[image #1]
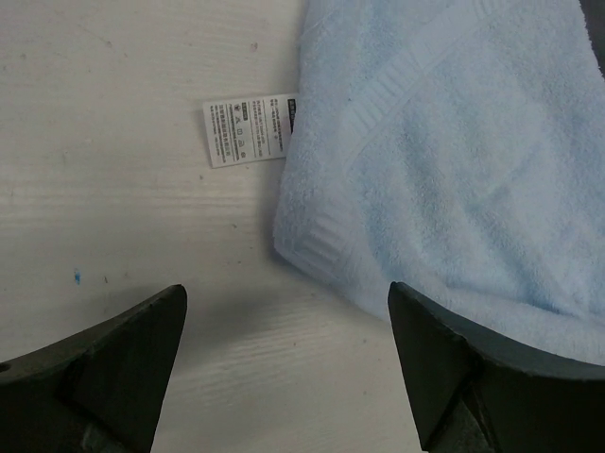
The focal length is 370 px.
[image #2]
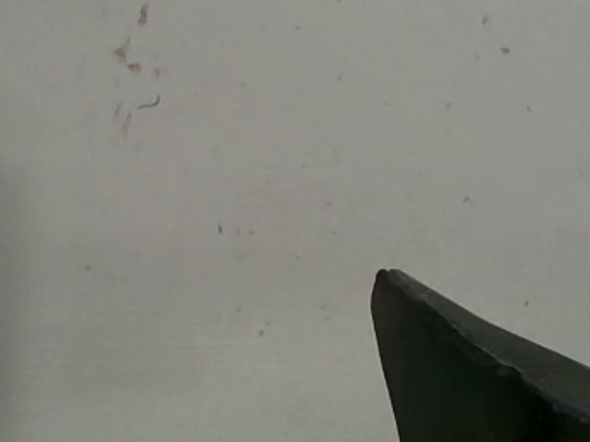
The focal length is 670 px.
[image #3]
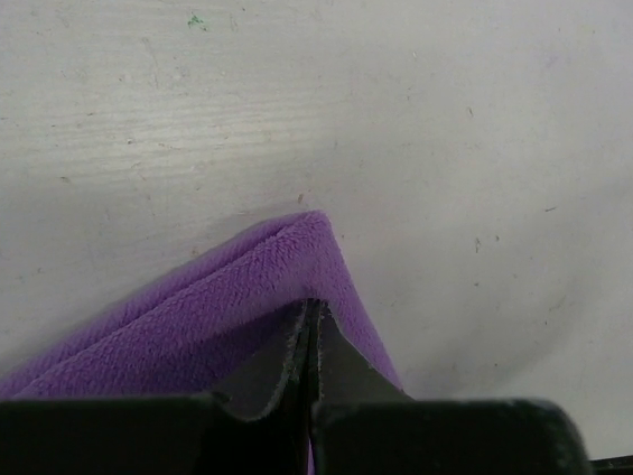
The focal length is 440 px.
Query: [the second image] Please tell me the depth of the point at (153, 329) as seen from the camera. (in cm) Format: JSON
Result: {"value_cm": 35.8}
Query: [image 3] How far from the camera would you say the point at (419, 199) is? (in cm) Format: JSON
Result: {"value_cm": 19.7}
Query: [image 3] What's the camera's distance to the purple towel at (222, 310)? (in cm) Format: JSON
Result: {"value_cm": 15.4}
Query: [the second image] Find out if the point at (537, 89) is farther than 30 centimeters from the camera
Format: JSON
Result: {"value": true}
